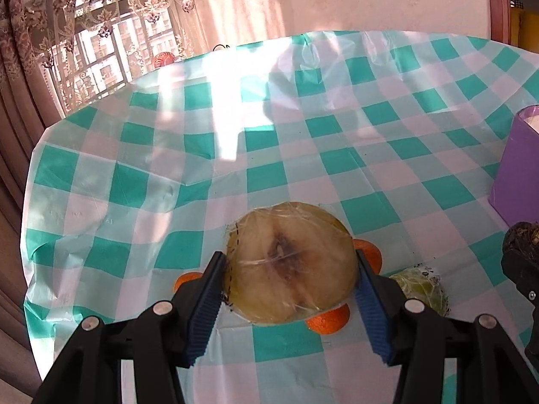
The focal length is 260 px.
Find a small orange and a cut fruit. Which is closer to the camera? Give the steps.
Small orange: pixel (327, 324), depth ≈ 17.7 cm
Cut fruit: pixel (291, 260), depth ≈ 10.9 cm
Compare the depths: 10.9 < 17.7
Closer: cut fruit
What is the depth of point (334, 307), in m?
0.099
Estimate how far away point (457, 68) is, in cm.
44.5
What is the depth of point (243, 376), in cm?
17.2
